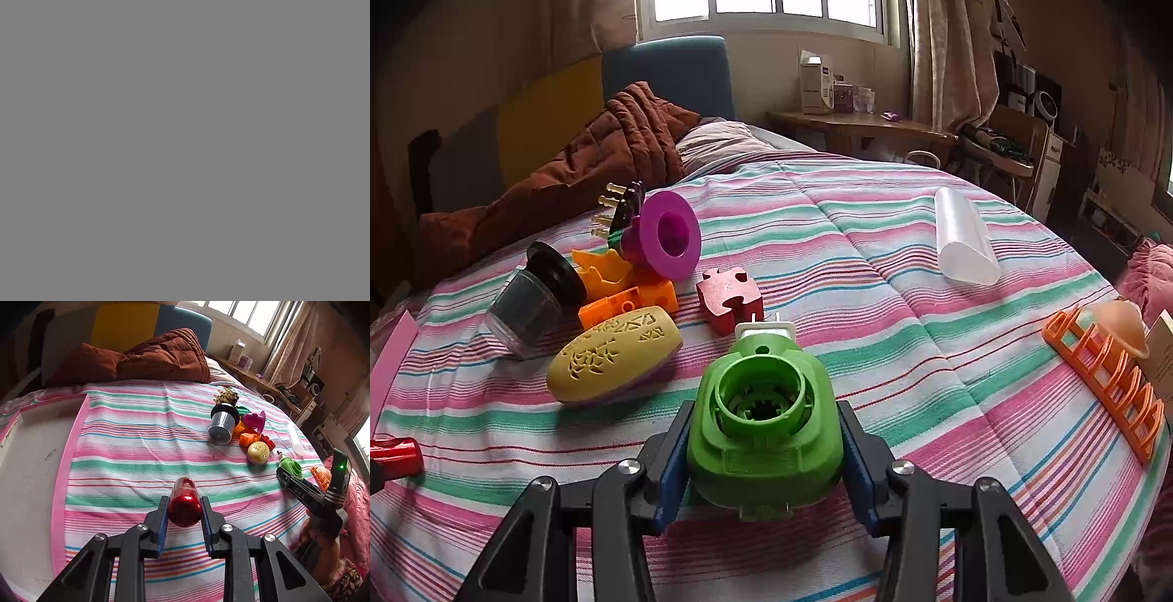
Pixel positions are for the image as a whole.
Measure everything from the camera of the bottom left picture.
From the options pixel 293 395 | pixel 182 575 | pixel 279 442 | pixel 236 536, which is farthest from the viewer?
pixel 293 395

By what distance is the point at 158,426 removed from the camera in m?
0.22

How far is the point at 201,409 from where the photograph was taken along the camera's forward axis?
0.998 ft

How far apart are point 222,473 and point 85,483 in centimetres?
18.0

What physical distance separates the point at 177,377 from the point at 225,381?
0.812ft

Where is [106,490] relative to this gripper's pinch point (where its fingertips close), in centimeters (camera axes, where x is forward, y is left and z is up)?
(0.5, 8.3, 0.6)

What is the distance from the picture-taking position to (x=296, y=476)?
0.21 metres

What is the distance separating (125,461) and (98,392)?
0.623 feet

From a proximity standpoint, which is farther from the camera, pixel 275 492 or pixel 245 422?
pixel 245 422

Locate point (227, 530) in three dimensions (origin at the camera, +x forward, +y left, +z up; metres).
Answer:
(0.071, -0.025, -0.038)

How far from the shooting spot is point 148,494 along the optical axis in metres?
0.15

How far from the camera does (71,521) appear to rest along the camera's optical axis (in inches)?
3.97

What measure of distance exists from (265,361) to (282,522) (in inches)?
70.37

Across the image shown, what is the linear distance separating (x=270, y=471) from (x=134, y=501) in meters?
0.25

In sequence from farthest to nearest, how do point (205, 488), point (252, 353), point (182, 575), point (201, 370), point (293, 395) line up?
point (293, 395) → point (252, 353) → point (201, 370) → point (205, 488) → point (182, 575)

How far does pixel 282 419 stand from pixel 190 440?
0.51 m

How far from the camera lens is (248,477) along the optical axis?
8.32 inches

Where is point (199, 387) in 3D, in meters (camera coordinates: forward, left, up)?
(0.378, -0.047, 0.223)

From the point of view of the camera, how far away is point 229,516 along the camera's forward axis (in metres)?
0.16

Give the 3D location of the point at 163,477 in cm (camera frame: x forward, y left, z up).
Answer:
(17.0, 2.4, -1.8)

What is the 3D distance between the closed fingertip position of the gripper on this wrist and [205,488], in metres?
0.06

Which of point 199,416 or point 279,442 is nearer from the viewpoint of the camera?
point 199,416

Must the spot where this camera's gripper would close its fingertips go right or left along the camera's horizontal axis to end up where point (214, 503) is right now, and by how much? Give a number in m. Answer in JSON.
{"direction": "right", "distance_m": 0.038}

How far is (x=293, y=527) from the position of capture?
171 millimetres

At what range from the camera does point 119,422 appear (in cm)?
20.4

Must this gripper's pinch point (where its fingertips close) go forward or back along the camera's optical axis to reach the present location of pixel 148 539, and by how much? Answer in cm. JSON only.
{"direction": "back", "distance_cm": 6.3}

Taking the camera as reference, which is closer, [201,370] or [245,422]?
[245,422]
